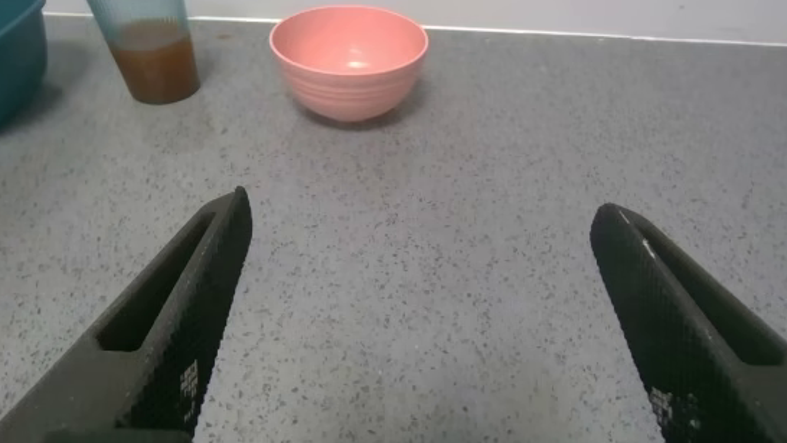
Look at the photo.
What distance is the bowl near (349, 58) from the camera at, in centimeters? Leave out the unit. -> 50.4
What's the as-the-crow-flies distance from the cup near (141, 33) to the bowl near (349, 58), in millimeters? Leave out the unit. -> 201
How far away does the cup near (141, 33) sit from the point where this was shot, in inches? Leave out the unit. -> 16.6
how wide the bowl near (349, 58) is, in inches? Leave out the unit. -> 4.8
